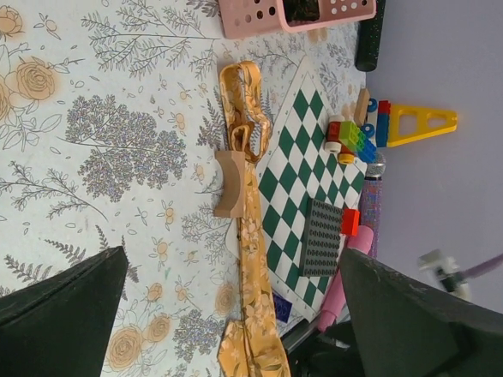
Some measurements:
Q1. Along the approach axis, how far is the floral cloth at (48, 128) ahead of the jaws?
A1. 0.141 metres

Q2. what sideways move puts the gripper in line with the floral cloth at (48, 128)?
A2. 0.138 metres to the left

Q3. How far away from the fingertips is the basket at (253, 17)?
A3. 0.327 metres

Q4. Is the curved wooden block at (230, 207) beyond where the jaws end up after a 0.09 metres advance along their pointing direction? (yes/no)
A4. yes

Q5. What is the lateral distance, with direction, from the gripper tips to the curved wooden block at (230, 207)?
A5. 0.005 metres to the left

